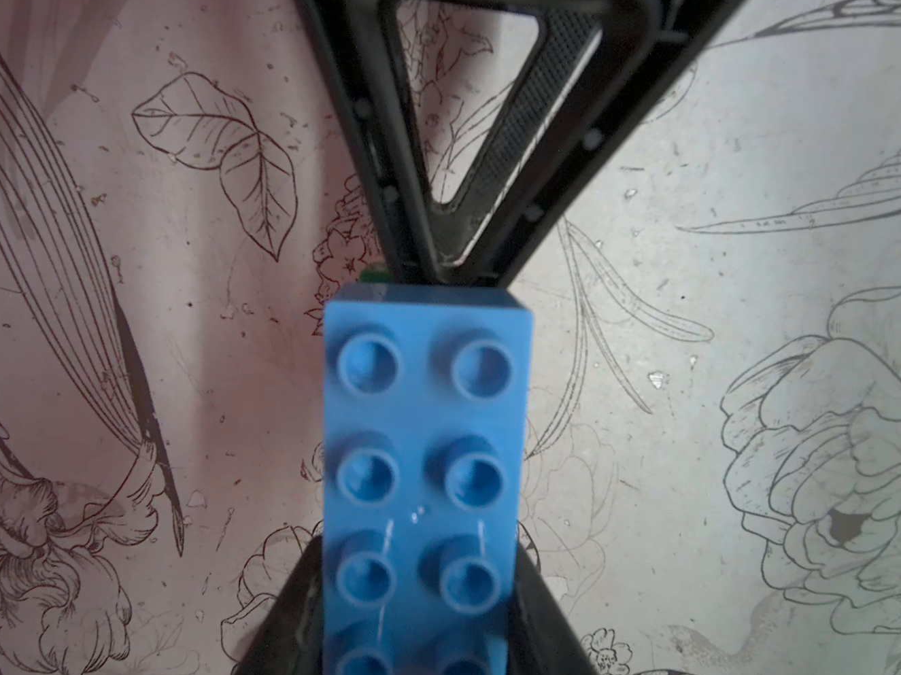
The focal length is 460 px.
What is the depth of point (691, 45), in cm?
6.3
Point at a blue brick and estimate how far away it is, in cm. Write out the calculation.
Pixel: (426, 493)
Edges: (324, 489), (520, 496)
Apparent span = sqrt((520 - 324)^2 + (496 - 489)^2) = 196 px
Real span: about 3.3 cm
Distance = focal length * real span / apparent span = 460 * 3.3 / 196 = 7.7 cm
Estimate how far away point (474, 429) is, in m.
0.07
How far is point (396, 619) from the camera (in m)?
0.08
